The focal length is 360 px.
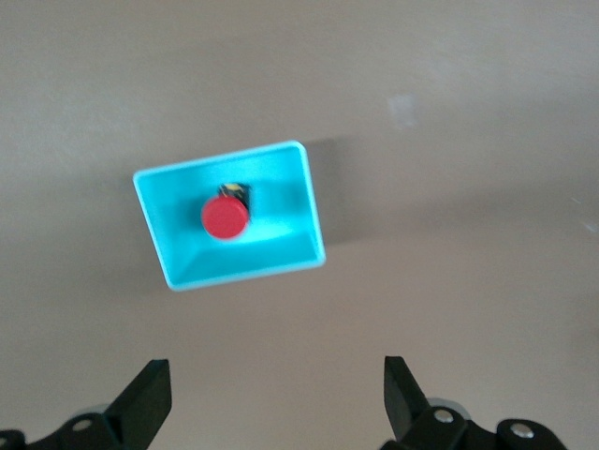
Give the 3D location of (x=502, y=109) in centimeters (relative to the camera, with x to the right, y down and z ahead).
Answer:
(19.5, -11.7, 35.1)

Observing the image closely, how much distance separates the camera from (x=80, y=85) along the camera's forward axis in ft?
1.110

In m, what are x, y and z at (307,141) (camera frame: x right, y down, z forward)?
(0.005, -0.086, 0.357)

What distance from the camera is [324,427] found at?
46.1cm

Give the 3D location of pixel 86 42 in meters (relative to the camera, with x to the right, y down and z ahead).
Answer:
(-0.197, -0.170, 0.328)

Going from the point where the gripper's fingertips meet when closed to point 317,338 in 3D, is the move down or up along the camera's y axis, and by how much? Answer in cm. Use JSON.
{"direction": "down", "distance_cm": 6.6}

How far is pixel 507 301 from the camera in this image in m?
0.413

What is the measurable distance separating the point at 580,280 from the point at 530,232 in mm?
89

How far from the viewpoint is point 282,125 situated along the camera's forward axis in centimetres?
35.2

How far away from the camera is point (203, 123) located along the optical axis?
13.77 inches

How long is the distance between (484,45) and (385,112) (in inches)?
4.23

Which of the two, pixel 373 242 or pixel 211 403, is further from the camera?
pixel 211 403

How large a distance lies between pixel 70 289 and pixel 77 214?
89mm

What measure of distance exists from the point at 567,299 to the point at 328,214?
29.6 cm

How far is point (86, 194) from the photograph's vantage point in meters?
0.368

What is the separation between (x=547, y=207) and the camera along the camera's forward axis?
381 millimetres

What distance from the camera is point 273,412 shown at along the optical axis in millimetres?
453

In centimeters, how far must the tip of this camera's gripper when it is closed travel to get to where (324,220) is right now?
23.1

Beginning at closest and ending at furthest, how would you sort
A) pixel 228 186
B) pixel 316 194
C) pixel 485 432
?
pixel 485 432 → pixel 228 186 → pixel 316 194

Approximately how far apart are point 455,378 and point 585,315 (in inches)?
6.55

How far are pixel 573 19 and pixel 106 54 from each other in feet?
1.405

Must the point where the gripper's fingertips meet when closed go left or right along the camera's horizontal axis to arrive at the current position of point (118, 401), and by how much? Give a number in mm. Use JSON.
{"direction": "left", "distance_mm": 49}

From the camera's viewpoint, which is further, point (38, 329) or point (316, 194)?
point (38, 329)

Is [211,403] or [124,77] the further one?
[211,403]

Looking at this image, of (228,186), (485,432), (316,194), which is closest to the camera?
(485,432)

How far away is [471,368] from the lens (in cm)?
43.9

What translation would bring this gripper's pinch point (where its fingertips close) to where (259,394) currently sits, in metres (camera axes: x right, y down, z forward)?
(-0.042, 0.141, 0.280)
